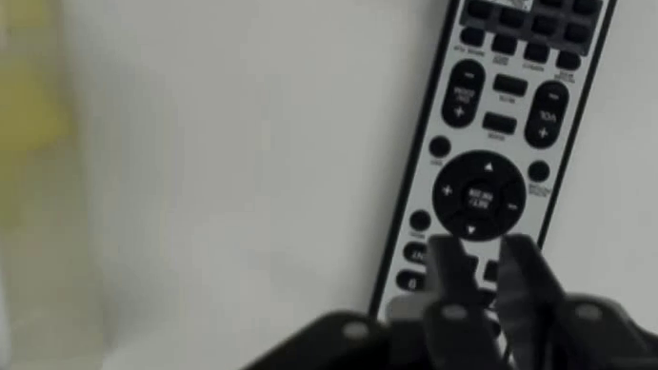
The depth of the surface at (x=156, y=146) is 10.0 in.
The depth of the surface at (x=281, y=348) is 4.5 in.
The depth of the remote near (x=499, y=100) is 8.9 in.
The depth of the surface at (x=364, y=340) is 4.6 in.
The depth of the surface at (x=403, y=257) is 9.3 in.
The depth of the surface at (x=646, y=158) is 9.7 in.
